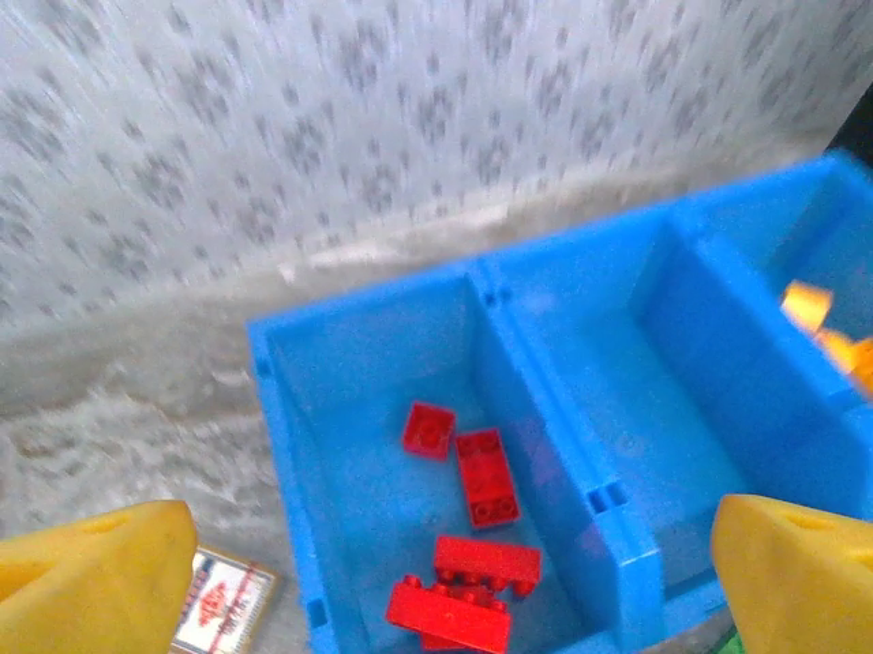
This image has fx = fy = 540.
Should a centred tool travel away from or towards the left side of the frame to grab the printed card at x=220, y=600?
1) towards
2) away from

1)

To push the printed card at x=220, y=600 toward the red legos at x=471, y=587, which side of the printed card at x=220, y=600 does my hand go on, right or left, from the camera's view?
1) right
2) left

2)

